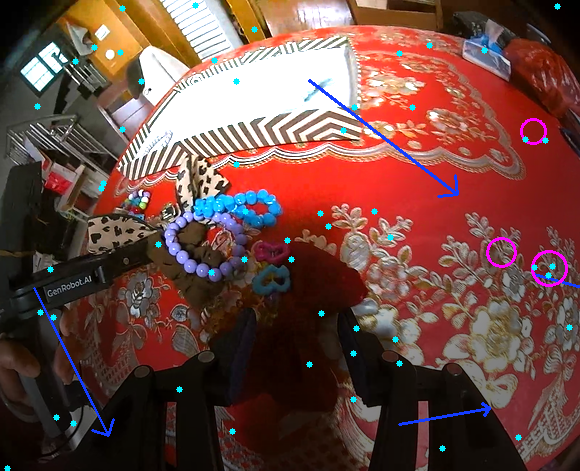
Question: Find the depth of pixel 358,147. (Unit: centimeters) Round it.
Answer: About 17 cm

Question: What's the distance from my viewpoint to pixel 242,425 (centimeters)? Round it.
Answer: About 12 cm

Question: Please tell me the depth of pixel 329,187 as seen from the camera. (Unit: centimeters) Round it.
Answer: About 16 cm

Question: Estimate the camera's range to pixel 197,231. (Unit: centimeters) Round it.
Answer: About 16 cm

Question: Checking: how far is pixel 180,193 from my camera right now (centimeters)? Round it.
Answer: About 17 cm

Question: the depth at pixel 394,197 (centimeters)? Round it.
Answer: About 15 cm

